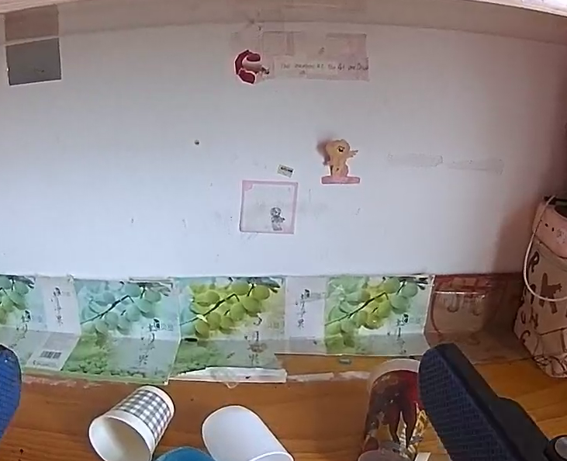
**Locate a checked cup with one point. If it isn't there, say "can't see it".**
133,426

